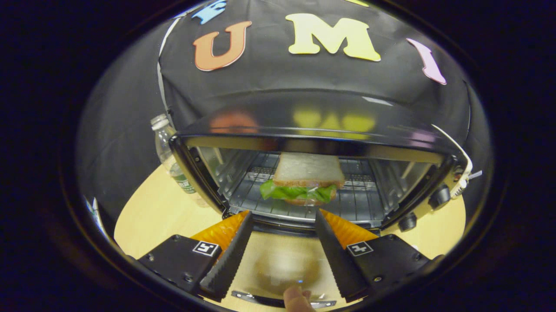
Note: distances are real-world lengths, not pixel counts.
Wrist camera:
the point at (398, 157) / the point at (335, 90) distance	44.1 centimetres
the point at (235, 223) camera depth	11.2 centimetres
depth order the point at (252, 79) vs the point at (398, 157) - farther	the point at (252, 79)
